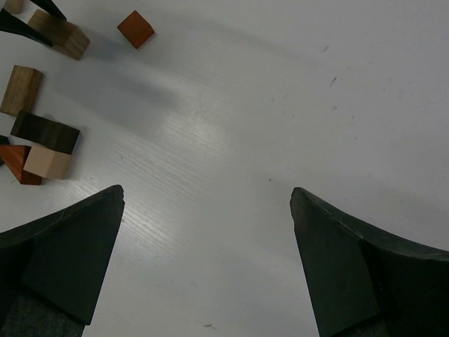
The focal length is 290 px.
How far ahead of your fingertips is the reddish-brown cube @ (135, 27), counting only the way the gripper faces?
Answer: 241 mm
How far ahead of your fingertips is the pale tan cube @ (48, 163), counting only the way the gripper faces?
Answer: 107 mm
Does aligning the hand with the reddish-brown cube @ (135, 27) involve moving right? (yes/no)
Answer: no
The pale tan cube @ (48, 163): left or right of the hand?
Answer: left
